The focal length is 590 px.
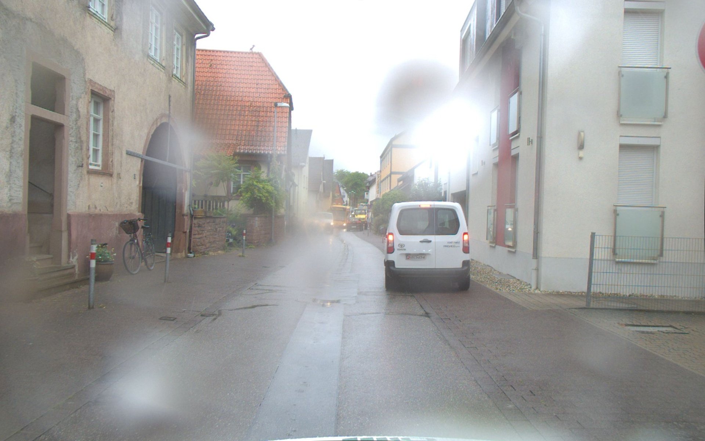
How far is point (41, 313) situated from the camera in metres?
8.03

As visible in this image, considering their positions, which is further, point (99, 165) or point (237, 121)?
point (237, 121)

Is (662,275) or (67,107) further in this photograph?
(662,275)

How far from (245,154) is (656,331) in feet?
75.8

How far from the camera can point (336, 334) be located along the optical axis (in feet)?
25.0

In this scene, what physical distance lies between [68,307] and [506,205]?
1194cm

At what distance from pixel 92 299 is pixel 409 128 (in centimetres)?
5717

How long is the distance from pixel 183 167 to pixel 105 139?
5434 millimetres

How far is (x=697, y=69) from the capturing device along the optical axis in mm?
12756

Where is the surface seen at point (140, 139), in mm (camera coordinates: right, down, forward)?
(-5257, -1782, 14309)

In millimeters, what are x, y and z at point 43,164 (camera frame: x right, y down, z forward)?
(-5834, -923, 10984)

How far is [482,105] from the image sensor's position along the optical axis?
21.2 meters

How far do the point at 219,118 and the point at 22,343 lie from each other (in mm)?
24862

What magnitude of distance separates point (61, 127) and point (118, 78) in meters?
2.71

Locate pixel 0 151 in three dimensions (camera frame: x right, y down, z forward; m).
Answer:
(-5.16, -0.90, 8.55)

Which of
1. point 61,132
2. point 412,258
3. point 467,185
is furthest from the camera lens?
point 467,185

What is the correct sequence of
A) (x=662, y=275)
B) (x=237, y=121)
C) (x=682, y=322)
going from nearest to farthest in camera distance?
(x=682, y=322), (x=662, y=275), (x=237, y=121)

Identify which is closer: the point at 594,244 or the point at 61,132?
the point at 61,132

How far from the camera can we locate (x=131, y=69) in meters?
13.7

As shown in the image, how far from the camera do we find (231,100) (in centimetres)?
3105

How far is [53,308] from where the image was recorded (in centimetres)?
854

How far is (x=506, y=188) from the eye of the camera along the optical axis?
16874 millimetres

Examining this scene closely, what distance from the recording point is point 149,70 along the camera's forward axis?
14.9m
